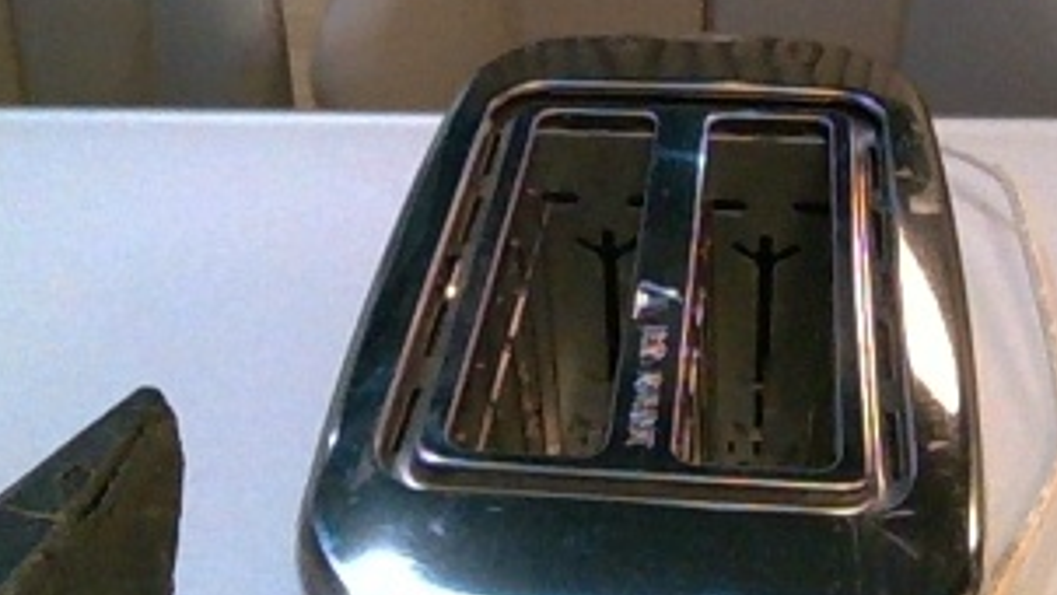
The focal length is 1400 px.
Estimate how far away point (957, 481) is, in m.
0.30
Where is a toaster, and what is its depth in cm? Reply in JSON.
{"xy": [642, 547], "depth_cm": 28.8}
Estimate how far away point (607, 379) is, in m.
0.49
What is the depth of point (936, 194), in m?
0.40
